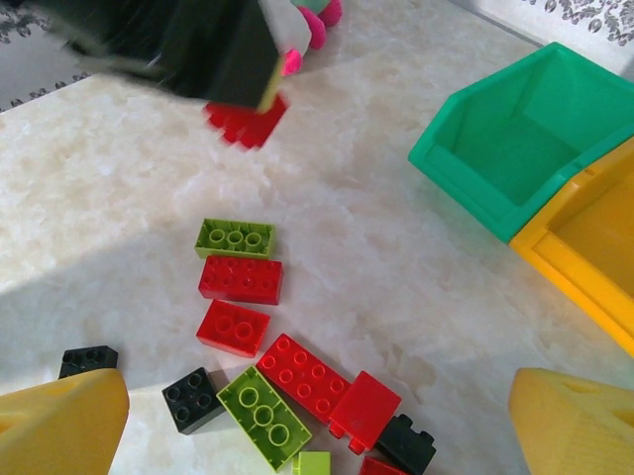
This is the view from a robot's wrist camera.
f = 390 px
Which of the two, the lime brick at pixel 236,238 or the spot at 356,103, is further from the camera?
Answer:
I think the spot at 356,103.
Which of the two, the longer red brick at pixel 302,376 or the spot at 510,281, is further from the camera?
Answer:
I think the spot at 510,281.
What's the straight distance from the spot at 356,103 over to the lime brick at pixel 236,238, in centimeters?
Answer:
It comes to 22.7 cm.
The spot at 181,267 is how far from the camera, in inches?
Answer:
Close to 13.5 in.
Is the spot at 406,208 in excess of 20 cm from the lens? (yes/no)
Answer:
yes
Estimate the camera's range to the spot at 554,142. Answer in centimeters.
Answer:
Around 40.9 cm.
